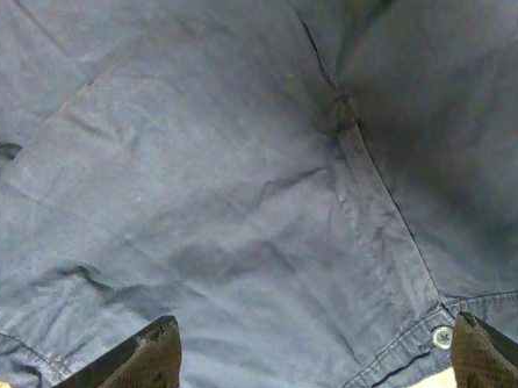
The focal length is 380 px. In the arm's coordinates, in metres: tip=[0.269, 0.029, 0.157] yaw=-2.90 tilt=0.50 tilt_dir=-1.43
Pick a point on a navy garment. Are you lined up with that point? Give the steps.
Navy garment: at (315, 173)
Spot straight below the gripper: (301, 274)
Error right in the picture ≈ 0.009 m
Error up in the picture ≈ 0.072 m
Picture right, in the arm's axes = (cos(yaw), sin(yaw)) = (cos(-2.90), sin(-2.90)) = (-0.971, -0.239)
Picture up, in the arm's axes = (-sin(yaw), cos(yaw)) = (0.239, -0.971)
Move = error right · picture right + error up · picture up = 0.009 · (-0.971, -0.239) + 0.072 · (0.239, -0.971) = (0.008, -0.072) m
Goal = tip + move = (0.269, 0.029) + (0.008, -0.072) = (0.277, -0.043) m
Distance to move = √(0.008² + (-0.072)²) = 0.072 m
Lined up (within 0.02 m)? 0.072 ≥ 0.02, so no
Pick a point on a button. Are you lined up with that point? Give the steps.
Button: at (439, 330)
Spot straight below the gripper: (301, 274)
Error right in the picture ≈ 0.098 m
Error up in the picture ≈ -0.038 m
Picture right, in the arm's axes = (cos(yaw), sin(yaw)) = (cos(-2.90), sin(-2.90)) = (-0.971, -0.239)
Picture up, in the arm's axes = (-sin(yaw), cos(yaw)) = (0.239, -0.971)
Move = error right · picture right + error up · picture up = 0.098 · (-0.971, -0.239) + (-0.038) · (0.239, -0.971) = (-0.104, 0.013) m
Goal = tip + move = (0.269, 0.029) + (-0.104, 0.013) = (0.165, 0.042) m
Distance to move = √((-0.104)² + 0.013²) = 0.105 m
Lined up (within 0.02 m)? 0.105 ≥ 0.02, so no
